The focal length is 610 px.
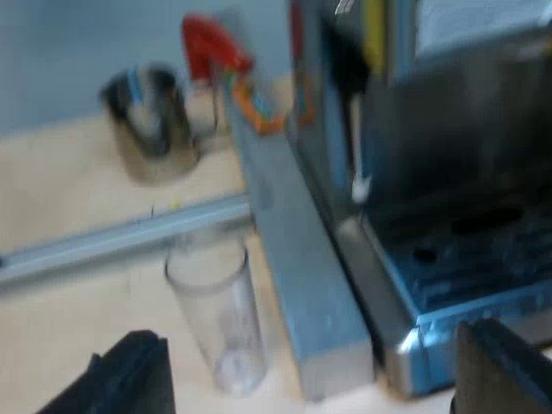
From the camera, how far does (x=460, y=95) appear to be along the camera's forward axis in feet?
1.420

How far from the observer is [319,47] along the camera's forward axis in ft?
1.319

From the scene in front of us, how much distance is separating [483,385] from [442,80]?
1.148 ft

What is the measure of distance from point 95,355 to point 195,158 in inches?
10.54

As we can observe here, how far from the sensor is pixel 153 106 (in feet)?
1.946

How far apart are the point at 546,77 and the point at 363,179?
0.147 metres

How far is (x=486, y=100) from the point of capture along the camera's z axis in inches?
17.38

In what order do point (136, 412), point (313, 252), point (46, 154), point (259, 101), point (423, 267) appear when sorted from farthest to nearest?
point (46, 154) → point (259, 101) → point (313, 252) → point (423, 267) → point (136, 412)

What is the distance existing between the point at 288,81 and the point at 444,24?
1.566ft

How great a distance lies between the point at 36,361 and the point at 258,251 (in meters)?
0.199

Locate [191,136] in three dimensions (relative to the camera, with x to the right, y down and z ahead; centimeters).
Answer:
(-8.8, -7.3, 64.5)

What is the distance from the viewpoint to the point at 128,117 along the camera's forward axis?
0.596 m

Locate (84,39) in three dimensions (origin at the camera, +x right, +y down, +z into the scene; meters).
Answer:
(-0.367, -0.322, 1.224)

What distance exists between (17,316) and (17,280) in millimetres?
32

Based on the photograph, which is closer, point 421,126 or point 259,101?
point 421,126

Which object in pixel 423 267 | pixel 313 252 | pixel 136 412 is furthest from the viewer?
pixel 313 252

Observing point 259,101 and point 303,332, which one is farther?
point 259,101

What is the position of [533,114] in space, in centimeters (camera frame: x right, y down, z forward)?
(19.1, -6.9, 45.8)

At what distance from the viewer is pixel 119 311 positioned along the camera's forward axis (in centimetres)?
51.6

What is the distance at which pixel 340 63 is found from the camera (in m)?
0.389

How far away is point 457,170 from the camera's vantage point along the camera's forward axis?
47.4 cm

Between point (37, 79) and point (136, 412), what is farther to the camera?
point (37, 79)

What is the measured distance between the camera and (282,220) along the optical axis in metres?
0.493
